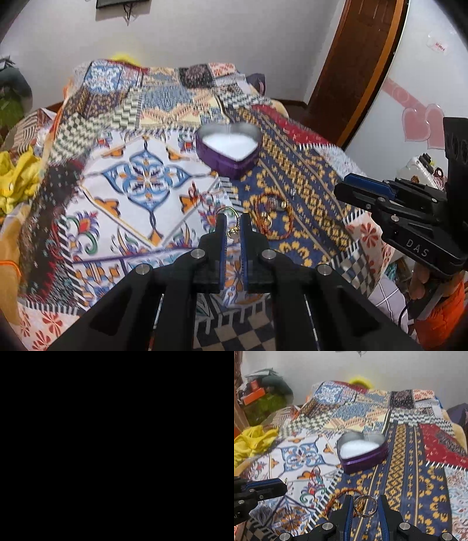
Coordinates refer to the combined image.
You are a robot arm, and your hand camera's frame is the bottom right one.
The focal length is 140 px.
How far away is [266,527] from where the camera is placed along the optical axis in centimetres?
15.4

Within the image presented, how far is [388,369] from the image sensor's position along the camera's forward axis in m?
1.26

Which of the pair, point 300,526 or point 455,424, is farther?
point 455,424

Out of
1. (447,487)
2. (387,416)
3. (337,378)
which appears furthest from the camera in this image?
(337,378)

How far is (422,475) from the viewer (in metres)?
0.20

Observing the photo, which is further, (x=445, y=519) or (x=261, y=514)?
(x=261, y=514)

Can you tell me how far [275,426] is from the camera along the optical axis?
100.6cm

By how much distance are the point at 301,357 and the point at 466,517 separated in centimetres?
187.7

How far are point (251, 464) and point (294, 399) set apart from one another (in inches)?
67.61

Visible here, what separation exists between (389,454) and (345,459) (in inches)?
3.70

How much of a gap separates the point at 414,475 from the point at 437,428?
0.23 m

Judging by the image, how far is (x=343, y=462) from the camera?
237mm

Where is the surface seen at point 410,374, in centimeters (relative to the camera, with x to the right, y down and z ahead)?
(58.8, -75.5, 121.5)

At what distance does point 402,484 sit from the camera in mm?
199

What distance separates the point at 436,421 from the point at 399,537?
0.46 m

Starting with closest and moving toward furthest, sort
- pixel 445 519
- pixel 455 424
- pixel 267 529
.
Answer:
pixel 445 519
pixel 267 529
pixel 455 424

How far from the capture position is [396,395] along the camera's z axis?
0.77 metres

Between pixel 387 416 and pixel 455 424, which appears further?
pixel 455 424

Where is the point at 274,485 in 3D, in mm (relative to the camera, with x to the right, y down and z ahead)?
(-95, 45, 149)

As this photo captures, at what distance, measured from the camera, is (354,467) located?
0.789 feet

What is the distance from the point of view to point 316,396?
68.4cm

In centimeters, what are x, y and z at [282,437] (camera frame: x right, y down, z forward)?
(-24.2, -3.6, 45.3)

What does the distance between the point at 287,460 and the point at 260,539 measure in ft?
0.59
